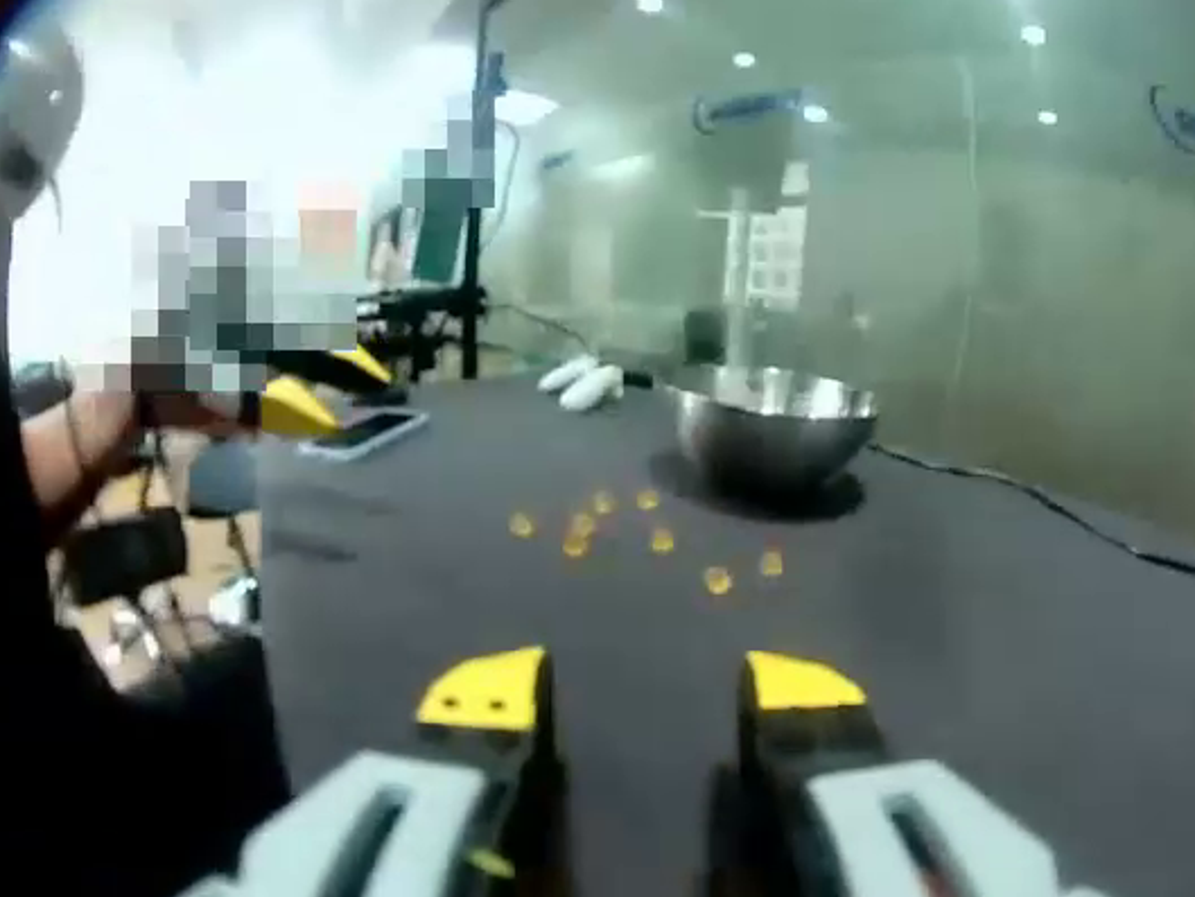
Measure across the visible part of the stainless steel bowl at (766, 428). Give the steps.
True span ~ 14.7 cm
Opposite edges: (678, 425), (868, 436)
Span in pixels = sqrt((868 - 678)**2 + (436 - 425)**2) = 190 px
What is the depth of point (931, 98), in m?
0.45
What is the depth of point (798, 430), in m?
0.32
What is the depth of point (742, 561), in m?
0.30
